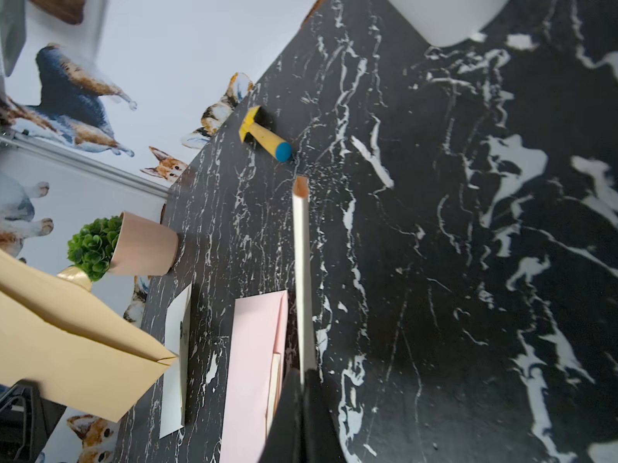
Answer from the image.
From where the picture was taken, the pink envelope at (x=254, y=361) is about 11.5 in away.
The actual distance between the pink envelope at (x=254, y=361) and the point at (x=235, y=227) is close to 7.8 in.
From the viewpoint of this photo, the point at (x=21, y=357) is 9.0 in away.
In the real scene, the point at (x=440, y=116) and the point at (x=418, y=229) are separated by 3.3 in, point to point.
